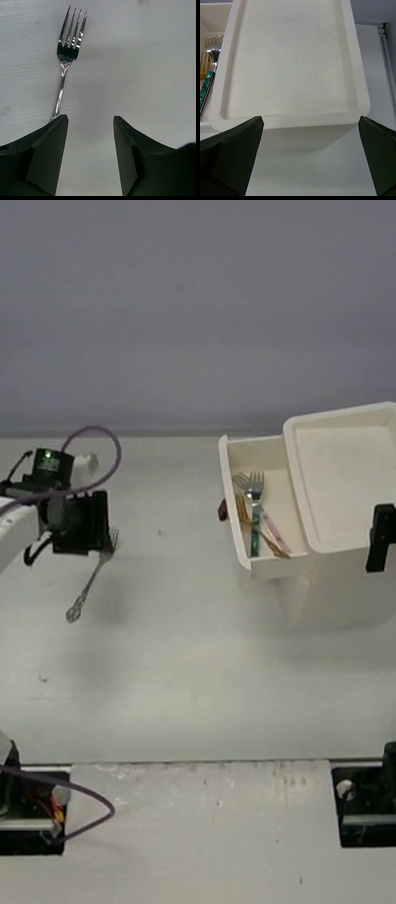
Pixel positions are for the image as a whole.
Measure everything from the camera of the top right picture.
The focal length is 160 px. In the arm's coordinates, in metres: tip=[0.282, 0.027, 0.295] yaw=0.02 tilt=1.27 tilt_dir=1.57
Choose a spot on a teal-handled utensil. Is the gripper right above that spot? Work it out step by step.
Teal-handled utensil: at (203, 98)
Spot straight below the gripper: (308, 127)
Error right in the image: about -0.184 m
Error up in the image: about 0.073 m
Image right, in the arm's axes = (cos(yaw), sin(yaw)) = (cos(0.02), sin(0.02)) = (1.000, 0.020)
Image up, in the arm's axes = (-sin(yaw), cos(yaw)) = (-0.020, 1.000)
Move = error right * image right + error up * image up = -0.184 * (1.000, 0.020) + 0.073 * (-0.020, 1.000) = (-0.185, 0.069) m
Goal = tip + move = (0.282, 0.027) + (-0.185, 0.069) = (0.097, 0.096) m
Distance to move = sqrt((-0.185)^2 + 0.069^2) = 0.197 m
Lined up (within 0.02 m)? 0.197 >= 0.02, so no
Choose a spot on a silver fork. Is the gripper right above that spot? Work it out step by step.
Silver fork: at (213, 44)
Spot straight below the gripper: (308, 127)
Error right in the image: about -0.187 m
Error up in the image: about 0.185 m
Image right, in the arm's axes = (cos(yaw), sin(yaw)) = (cos(0.02), sin(0.02)) = (1.000, 0.020)
Image up, in the arm's axes = (-sin(yaw), cos(yaw)) = (-0.020, 1.000)
Move = error right * image right + error up * image up = -0.187 * (1.000, 0.020) + 0.185 * (-0.020, 1.000) = (-0.191, 0.181) m
Goal = tip + move = (0.282, 0.027) + (-0.191, 0.181) = (0.091, 0.208) m
Distance to move = sqrt((-0.191)^2 + 0.181^2) = 0.263 m
Lined up (within 0.02 m)? 0.263 >= 0.02, so no
